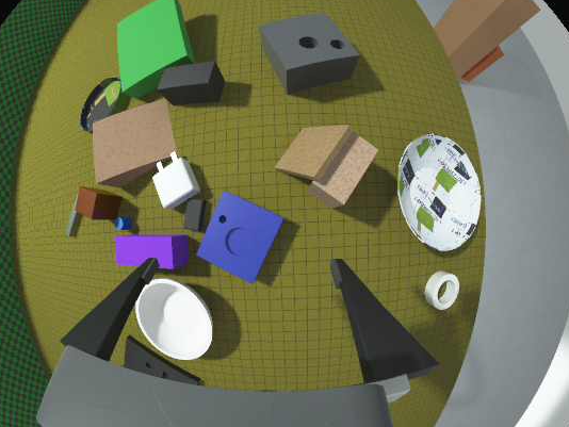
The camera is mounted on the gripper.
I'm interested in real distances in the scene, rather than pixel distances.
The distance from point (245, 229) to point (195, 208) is 64 mm.
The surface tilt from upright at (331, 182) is 90°.
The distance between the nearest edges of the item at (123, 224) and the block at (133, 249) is 9 mm.
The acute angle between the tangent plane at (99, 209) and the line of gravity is 1°.
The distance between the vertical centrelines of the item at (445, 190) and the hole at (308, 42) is 225 mm.
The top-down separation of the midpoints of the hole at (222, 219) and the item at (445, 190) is 246 mm.
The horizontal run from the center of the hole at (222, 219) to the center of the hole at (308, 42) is 219 mm.
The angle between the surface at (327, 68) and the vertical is 0°.
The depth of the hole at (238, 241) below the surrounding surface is 3 mm.
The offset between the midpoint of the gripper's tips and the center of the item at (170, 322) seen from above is 146 mm.
